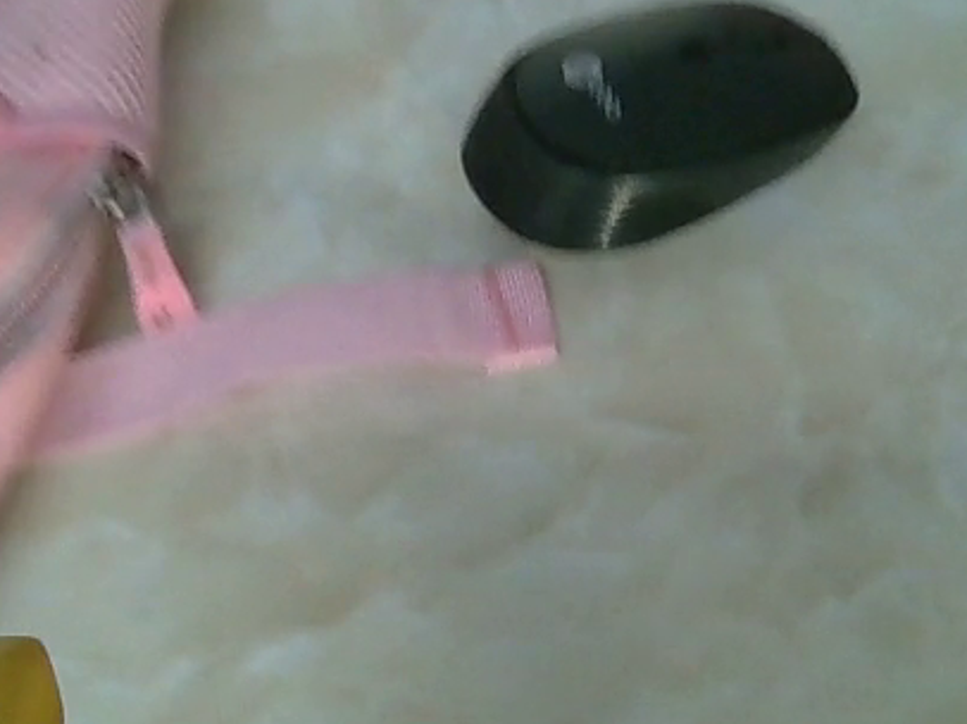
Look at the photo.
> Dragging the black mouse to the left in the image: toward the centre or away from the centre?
toward the centre
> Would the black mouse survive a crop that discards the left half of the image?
yes
